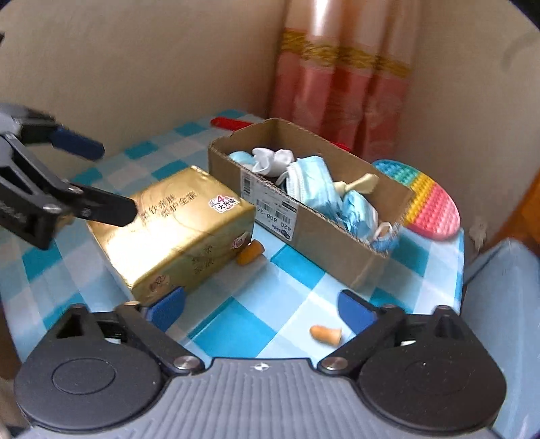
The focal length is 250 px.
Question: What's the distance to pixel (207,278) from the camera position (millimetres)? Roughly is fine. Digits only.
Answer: 239

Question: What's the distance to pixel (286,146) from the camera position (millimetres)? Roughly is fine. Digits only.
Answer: 366

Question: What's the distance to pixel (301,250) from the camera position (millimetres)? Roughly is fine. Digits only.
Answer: 269

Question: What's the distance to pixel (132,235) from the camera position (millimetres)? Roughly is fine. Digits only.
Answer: 186

